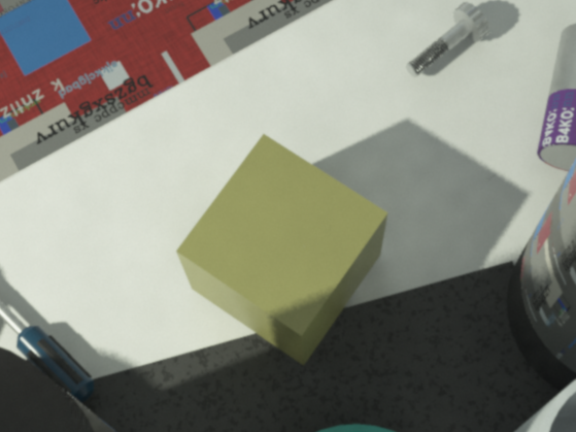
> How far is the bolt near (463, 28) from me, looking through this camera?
555 millimetres
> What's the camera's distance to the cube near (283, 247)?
473 millimetres
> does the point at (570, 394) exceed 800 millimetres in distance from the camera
No
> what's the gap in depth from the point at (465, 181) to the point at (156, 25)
894 millimetres
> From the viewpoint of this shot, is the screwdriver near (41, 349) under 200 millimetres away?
No
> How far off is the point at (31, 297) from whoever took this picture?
534 millimetres
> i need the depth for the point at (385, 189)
546 millimetres
